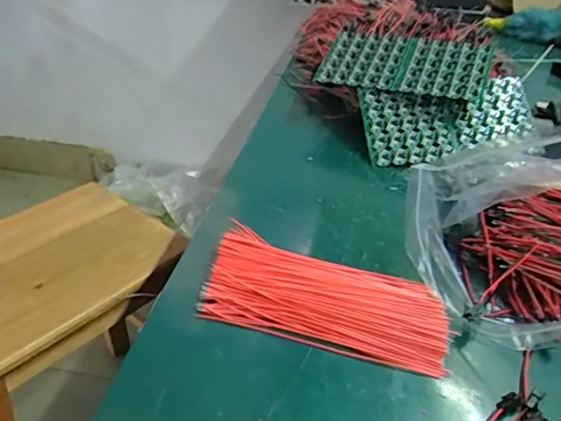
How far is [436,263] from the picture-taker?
45.1 centimetres

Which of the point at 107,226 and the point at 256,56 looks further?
the point at 256,56

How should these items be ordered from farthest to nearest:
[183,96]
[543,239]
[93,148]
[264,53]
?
1. [93,148]
2. [183,96]
3. [264,53]
4. [543,239]

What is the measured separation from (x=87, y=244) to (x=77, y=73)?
1.024 m

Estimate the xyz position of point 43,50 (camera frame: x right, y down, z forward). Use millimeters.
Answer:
(-718, -486, 1649)

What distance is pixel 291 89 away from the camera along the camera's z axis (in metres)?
0.792

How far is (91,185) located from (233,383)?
2.176 feet

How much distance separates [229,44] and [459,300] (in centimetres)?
108.8

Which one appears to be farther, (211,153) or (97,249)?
(211,153)

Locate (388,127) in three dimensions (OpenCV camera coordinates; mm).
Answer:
(124, -95, 625)

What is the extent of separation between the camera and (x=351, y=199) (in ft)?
2.097

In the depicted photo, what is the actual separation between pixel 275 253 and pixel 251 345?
84 millimetres

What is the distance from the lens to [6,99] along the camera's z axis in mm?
1762

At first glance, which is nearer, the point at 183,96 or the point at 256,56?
the point at 256,56

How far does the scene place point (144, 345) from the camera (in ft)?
1.204

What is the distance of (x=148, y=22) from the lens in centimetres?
150.4

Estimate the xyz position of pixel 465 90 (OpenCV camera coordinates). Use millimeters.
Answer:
(209, -136, 615)

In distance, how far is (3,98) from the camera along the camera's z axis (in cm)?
175.9

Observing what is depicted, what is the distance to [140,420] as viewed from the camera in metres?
0.322

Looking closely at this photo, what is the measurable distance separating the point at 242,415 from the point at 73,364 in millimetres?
991

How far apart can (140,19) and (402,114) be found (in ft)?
3.651

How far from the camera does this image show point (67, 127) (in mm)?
1769

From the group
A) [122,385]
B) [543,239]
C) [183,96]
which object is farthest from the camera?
[183,96]
